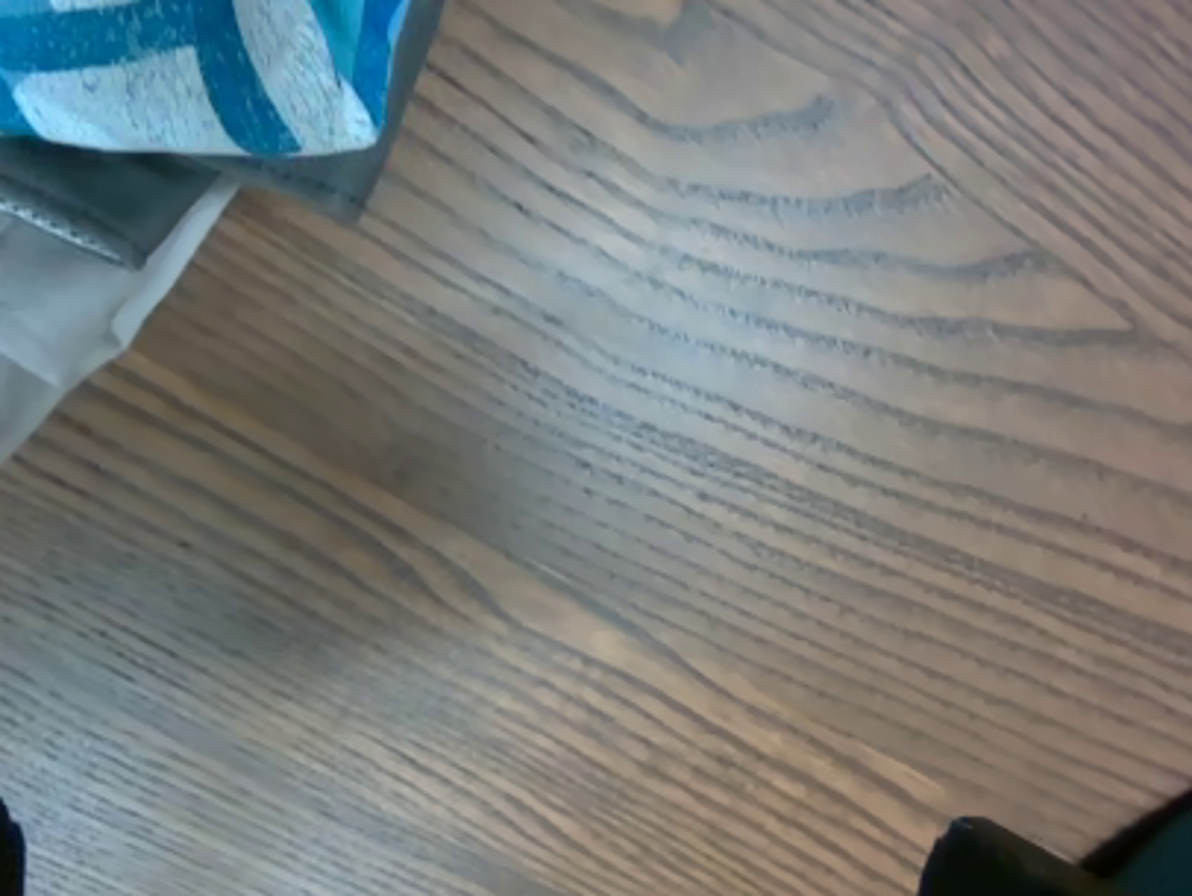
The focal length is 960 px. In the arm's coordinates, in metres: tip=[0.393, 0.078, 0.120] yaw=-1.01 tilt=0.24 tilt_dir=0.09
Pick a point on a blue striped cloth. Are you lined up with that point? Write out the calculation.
Blue striped cloth: at (66, 54)
Going straight down, the gripper lands at: (413, 530)
Gap right in the picture ≈ -0.044 m
Gap up in the picture ≈ 0.082 m
Picture right, in the arm's axes = (cos(yaw), sin(yaw)) = (cos(-1.01), sin(-1.01)) = (0.532, -0.847)
Picture up, in the arm's axes = (-sin(yaw), cos(yaw)) = (0.847, 0.532)
Move = gap right · picture right + gap up · picture up = -0.044 · (0.532, -0.847) + 0.082 · (0.847, 0.532) = (0.046, 0.081) m
Goal = tip + move = (0.393, 0.078) + (0.046, 0.081) = (0.439, 0.159) m
Distance to move = √(0.046² + 0.081²) = 0.093 m
Lined up (within 0.02 m)? 0.093 ≥ 0.02, so no
